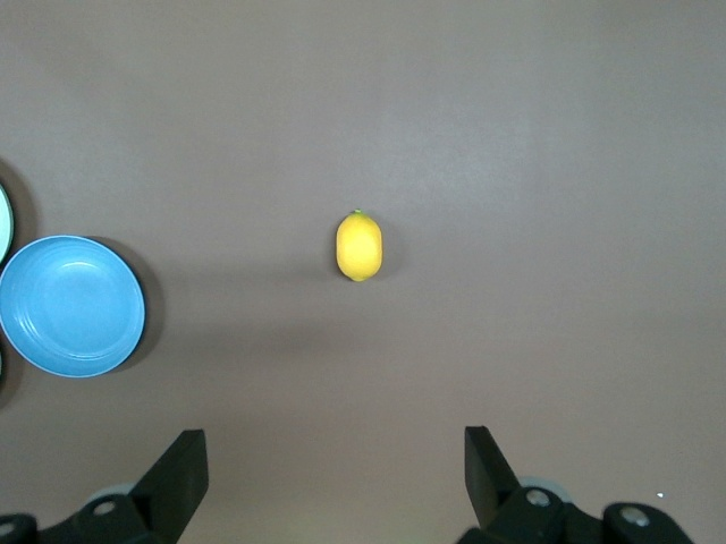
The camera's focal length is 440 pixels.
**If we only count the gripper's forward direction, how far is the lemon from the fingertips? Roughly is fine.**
The lemon: 393 millimeters.

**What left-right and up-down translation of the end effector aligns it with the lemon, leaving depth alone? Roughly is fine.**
8 millimeters to the right and 49 millimeters up in the end effector's frame.

